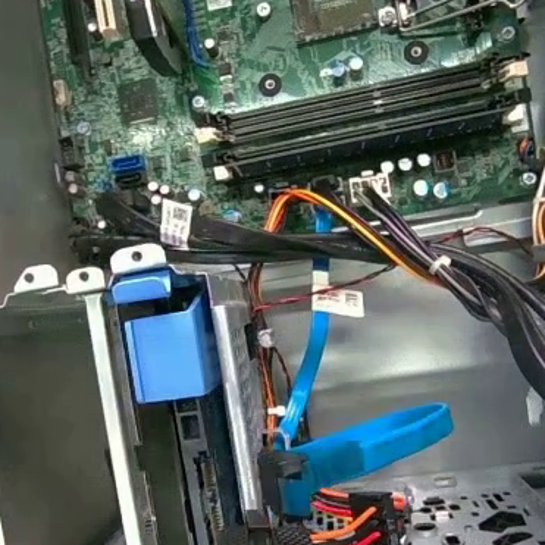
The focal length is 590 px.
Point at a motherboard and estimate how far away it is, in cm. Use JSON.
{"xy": [216, 88], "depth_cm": 31.2}
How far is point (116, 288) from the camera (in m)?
0.17
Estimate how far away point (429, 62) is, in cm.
29.3
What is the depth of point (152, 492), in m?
0.19
